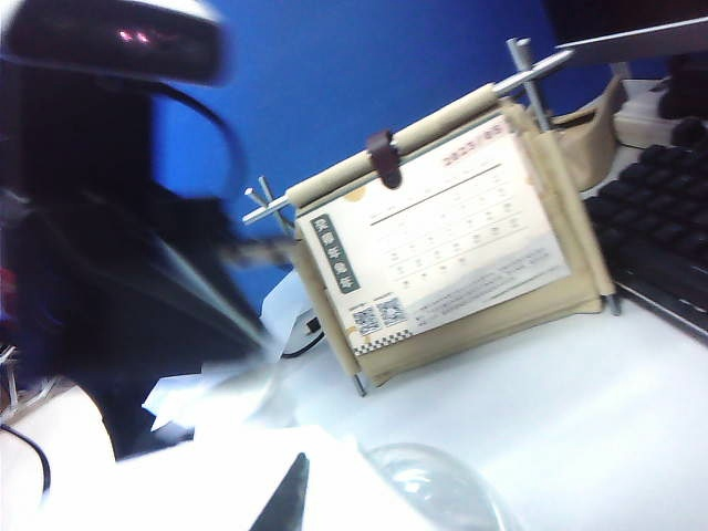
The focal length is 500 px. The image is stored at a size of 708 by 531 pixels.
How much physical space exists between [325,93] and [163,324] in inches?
16.76

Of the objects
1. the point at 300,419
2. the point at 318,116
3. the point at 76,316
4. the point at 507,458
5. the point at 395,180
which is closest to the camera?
the point at 76,316

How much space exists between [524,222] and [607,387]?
108mm

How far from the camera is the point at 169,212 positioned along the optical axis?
18.4cm

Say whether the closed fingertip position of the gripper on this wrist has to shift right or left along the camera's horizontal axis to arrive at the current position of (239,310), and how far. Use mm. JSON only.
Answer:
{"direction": "left", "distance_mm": 26}

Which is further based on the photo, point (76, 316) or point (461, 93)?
point (461, 93)

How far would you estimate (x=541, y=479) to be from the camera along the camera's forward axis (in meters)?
0.254

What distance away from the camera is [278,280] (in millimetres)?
575

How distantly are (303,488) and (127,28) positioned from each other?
0.151 metres

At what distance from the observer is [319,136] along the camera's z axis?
0.538 meters

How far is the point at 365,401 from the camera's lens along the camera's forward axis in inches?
14.87

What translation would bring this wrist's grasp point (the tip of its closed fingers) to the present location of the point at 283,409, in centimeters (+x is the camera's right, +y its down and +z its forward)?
(-5.6, 8.6, 33.0)

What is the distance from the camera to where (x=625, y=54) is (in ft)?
0.933

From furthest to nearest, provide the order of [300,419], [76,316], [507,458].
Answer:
1. [300,419]
2. [507,458]
3. [76,316]

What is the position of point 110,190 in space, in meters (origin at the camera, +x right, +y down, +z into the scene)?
(-0.089, -0.026, 0.180)

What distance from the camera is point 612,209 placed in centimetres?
34.7

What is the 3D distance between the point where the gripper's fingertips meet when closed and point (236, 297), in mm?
69

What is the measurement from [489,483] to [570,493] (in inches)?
1.65

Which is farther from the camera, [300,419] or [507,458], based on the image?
[300,419]

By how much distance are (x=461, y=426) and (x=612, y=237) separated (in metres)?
0.155

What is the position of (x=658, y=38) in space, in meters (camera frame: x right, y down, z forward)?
(0.156, -0.118, 0.263)

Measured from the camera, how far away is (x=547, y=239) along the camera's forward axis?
0.317 metres

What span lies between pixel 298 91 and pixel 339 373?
29.1 centimetres

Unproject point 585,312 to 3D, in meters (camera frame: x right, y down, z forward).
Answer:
(0.146, 0.031, 0.327)

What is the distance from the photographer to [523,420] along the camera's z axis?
28.7cm

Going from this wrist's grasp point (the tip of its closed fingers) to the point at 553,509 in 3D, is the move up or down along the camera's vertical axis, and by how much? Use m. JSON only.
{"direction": "down", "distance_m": 0.079}
